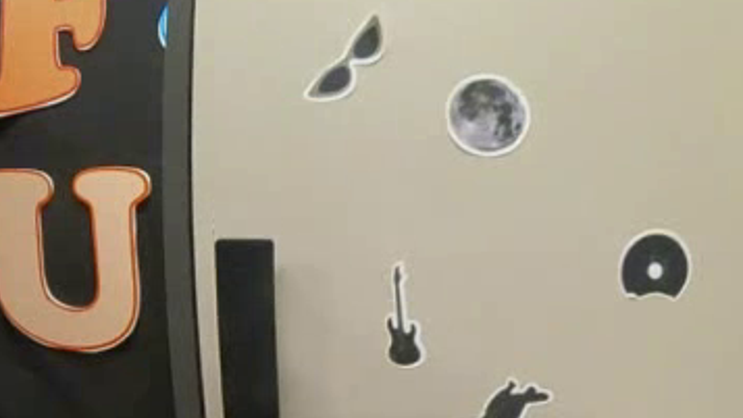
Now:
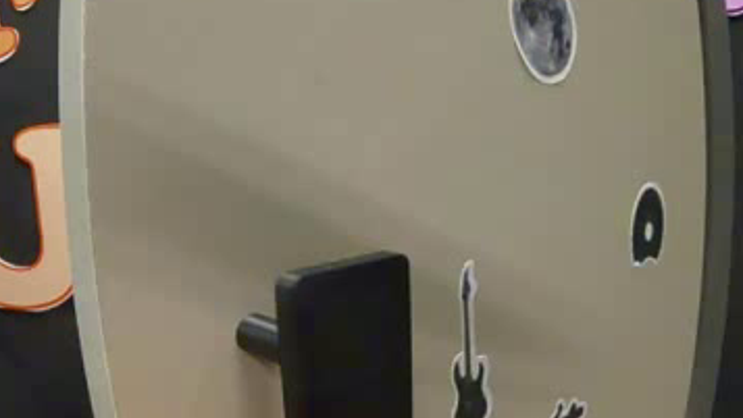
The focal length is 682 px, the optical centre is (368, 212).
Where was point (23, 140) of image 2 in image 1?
[83, 181]
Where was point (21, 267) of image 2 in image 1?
[75, 307]
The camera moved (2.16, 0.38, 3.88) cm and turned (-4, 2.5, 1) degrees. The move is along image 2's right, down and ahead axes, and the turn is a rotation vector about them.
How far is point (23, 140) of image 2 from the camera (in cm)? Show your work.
In image 1: (83, 181)
Lens distortion: too large to triangulate
Depth by eye: about 82.3 cm
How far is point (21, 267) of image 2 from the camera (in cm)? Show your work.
In image 1: (75, 307)
Lens distortion: too large to triangulate
Depth by eye: about 85.2 cm
